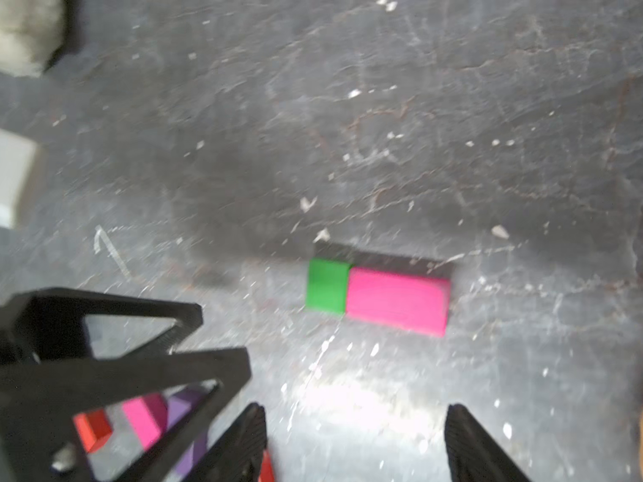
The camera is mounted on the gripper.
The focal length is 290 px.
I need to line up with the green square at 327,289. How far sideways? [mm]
Estimate: 23 mm left.
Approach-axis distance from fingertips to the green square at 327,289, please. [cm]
About 9.0 cm along the axis.
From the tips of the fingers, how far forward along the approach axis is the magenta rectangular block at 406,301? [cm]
7.3 cm more.
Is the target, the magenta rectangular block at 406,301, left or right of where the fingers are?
From what I can see, right.
